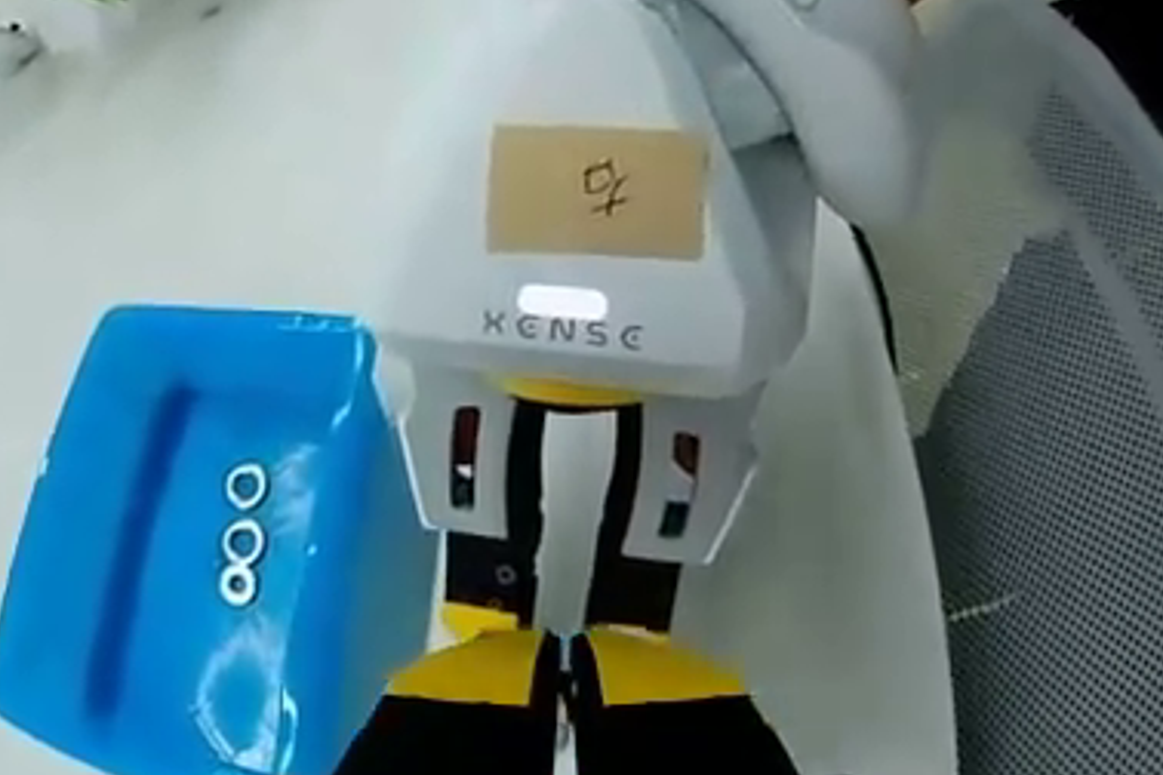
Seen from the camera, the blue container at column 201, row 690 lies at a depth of 183 mm.
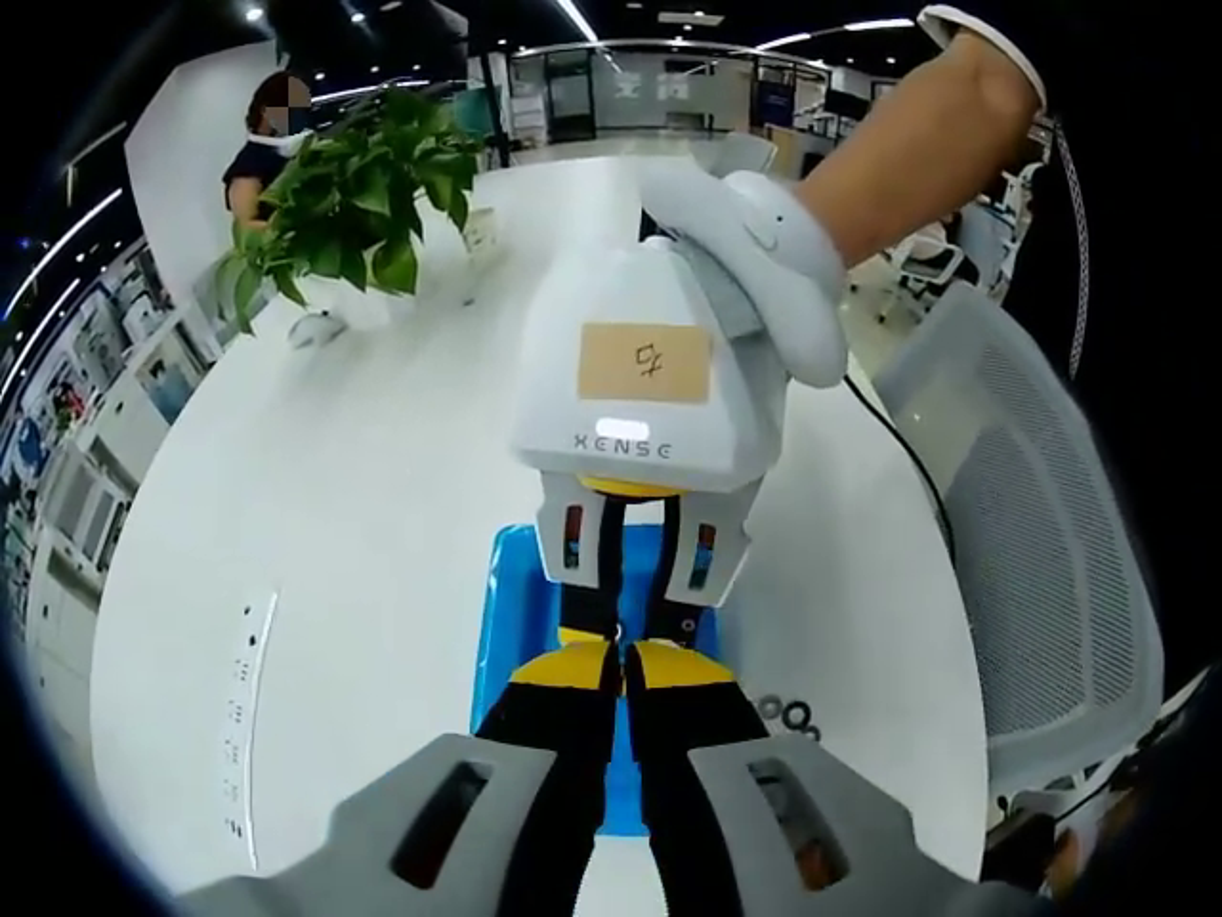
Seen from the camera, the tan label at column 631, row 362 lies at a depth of 79 mm.
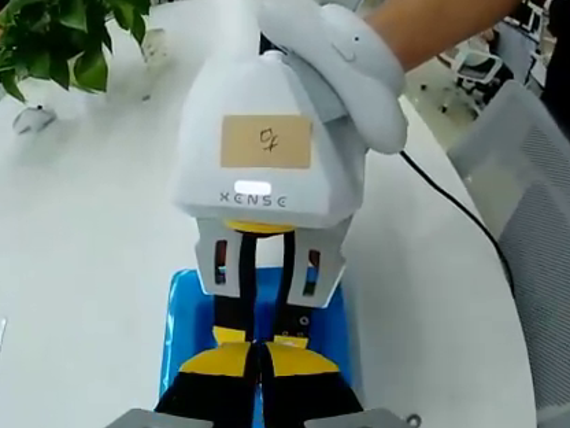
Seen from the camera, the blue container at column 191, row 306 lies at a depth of 220 mm.
